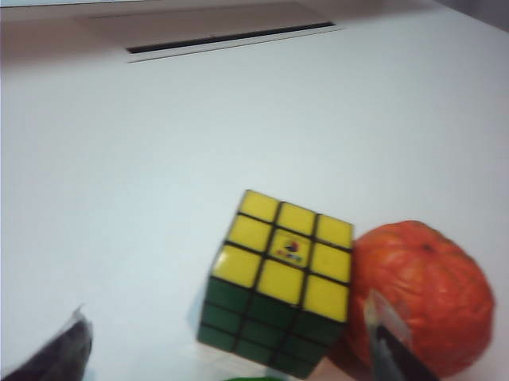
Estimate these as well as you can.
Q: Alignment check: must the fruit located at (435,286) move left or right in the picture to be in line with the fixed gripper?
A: Left.
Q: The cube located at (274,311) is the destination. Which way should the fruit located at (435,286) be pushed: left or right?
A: Left.
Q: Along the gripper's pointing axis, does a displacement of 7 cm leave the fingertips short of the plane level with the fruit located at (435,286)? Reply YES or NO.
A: NO.
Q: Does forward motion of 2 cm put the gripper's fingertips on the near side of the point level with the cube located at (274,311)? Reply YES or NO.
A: YES.
